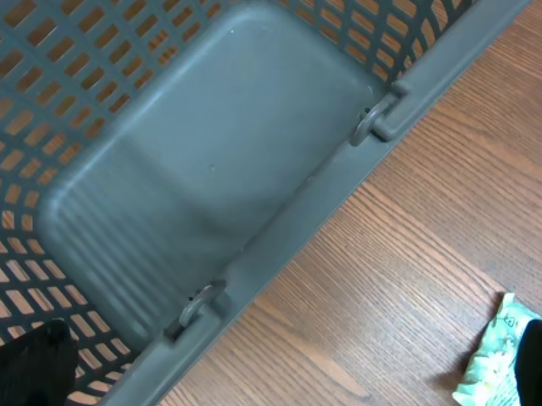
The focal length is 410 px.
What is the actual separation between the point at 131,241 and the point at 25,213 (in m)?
0.108

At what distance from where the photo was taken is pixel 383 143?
154 millimetres

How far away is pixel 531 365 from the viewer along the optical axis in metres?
0.085

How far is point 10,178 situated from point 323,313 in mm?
330

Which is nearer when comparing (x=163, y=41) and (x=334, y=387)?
(x=334, y=387)

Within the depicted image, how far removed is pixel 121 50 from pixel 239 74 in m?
0.123

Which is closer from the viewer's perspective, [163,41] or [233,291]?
[233,291]

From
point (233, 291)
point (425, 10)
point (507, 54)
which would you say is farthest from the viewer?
point (507, 54)

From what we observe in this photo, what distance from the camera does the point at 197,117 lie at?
44.5cm

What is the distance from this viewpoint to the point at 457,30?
0.497ft

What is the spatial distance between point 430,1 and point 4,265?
40.1 cm

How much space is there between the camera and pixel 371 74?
0.415 meters

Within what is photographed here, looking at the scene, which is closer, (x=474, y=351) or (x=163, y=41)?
(x=474, y=351)

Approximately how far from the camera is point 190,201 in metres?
0.428

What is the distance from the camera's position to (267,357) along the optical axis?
0.406 meters

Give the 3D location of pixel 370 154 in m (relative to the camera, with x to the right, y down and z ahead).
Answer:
(0.038, -0.018, 0.153)

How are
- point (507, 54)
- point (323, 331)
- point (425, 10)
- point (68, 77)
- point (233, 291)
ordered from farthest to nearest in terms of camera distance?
1. point (507, 54)
2. point (323, 331)
3. point (68, 77)
4. point (425, 10)
5. point (233, 291)

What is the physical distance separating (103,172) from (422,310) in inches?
14.19

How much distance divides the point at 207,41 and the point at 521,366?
0.444m

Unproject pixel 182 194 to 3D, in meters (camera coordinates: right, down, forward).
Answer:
(-0.093, -0.009, 0.430)

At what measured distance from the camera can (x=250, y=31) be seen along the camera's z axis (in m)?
0.455

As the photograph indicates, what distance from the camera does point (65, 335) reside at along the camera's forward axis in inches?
3.44

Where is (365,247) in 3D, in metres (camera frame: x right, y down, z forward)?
(0.096, 0.045, 0.415)
